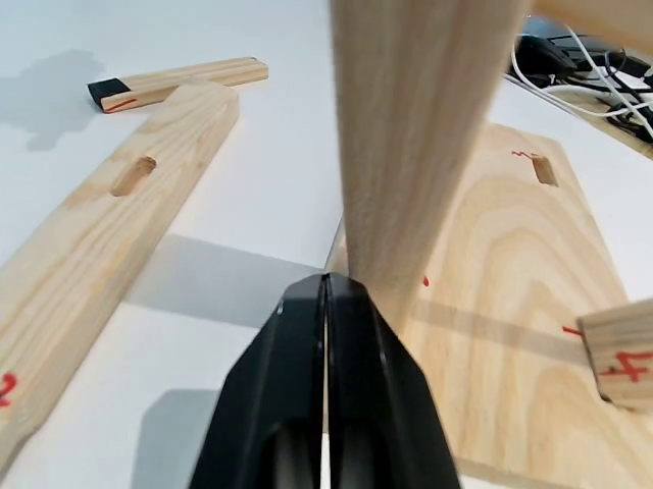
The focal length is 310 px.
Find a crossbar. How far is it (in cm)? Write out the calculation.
Position in the image: (616, 351)
Endpoints: (615, 308), (615, 404)
Size in pixels = 404 − 308 = 96 px
Real size ≈ 3.9 cm
Distance = focal length × real size / size in pixels = 310 × 3.9 / 96 = 12.6 cm
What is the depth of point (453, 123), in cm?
6.2
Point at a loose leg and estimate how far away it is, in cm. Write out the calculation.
Position in the image: (91, 233)
Endpoints: (34, 231), (127, 290)
Size in pixels = √((127 − 34)² + (290 − 231)²) = 110 px
Real size ≈ 4.4 cm
Distance = focal length × real size / size in pixels = 310 × 4.4 / 110 = 12.4 cm
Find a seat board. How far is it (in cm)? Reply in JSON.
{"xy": [511, 233], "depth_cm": 16.8}
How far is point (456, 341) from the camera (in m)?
0.13
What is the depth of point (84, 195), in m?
0.14
